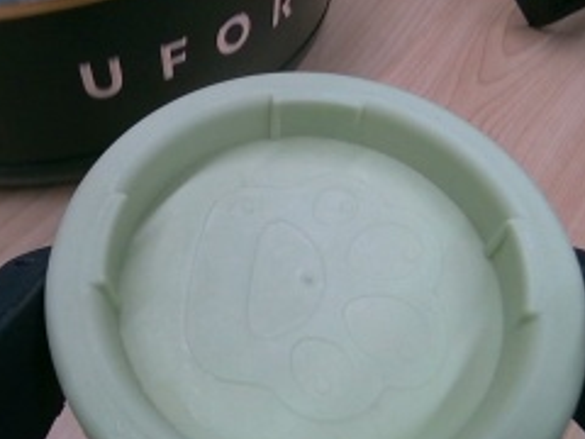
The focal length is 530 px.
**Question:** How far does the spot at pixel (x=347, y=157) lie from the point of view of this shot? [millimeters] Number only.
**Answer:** 96

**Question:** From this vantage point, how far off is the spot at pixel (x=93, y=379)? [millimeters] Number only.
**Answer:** 65

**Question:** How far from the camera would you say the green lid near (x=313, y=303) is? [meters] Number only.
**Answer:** 0.082

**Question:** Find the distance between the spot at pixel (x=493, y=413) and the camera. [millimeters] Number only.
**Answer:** 70

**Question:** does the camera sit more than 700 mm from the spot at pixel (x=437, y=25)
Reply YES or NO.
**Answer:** NO

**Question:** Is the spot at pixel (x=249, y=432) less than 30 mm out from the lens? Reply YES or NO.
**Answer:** NO

